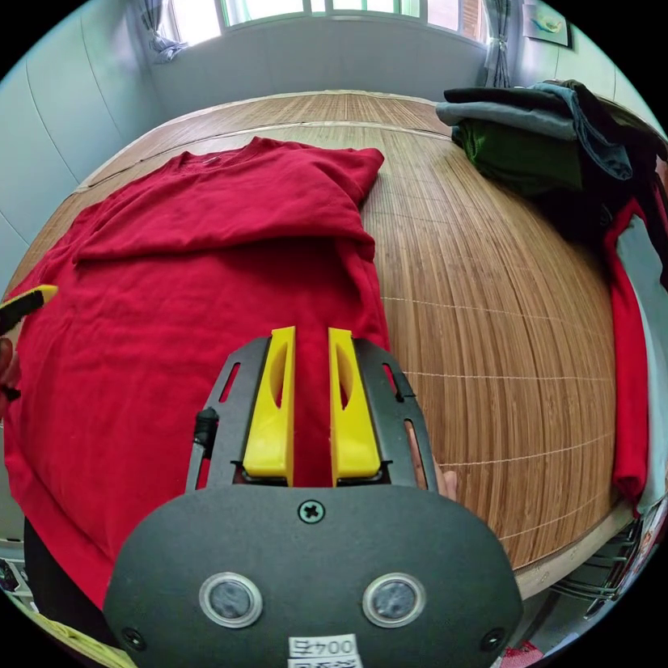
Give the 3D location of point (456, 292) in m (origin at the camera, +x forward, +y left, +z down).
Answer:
(0.193, -0.115, -0.039)

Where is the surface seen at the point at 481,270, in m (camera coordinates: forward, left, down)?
(0.205, -0.156, -0.067)

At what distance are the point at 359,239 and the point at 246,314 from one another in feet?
0.375

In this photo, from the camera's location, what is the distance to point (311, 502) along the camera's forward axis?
0.045m

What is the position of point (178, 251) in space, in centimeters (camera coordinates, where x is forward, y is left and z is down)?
(19.9, 16.6, -9.2)

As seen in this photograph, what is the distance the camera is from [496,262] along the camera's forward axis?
211 mm

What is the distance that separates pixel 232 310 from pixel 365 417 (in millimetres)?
142

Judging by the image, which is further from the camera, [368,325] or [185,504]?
[368,325]

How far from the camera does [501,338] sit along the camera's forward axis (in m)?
0.171

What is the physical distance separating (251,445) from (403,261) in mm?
203

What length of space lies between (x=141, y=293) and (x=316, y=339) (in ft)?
0.632

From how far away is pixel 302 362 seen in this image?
0.154 meters

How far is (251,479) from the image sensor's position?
0.057 m

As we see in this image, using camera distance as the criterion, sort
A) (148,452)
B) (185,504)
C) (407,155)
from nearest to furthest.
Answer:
(185,504) < (148,452) < (407,155)

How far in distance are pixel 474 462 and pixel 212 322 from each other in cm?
22.6

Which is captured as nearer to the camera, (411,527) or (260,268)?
(411,527)

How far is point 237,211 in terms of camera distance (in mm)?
221

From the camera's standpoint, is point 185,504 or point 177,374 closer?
point 185,504

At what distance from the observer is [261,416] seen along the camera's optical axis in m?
0.072

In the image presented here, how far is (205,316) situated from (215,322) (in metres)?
0.012

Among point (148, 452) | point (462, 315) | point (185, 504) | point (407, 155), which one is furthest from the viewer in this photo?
point (407, 155)

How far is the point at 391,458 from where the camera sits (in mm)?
62

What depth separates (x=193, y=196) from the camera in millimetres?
248
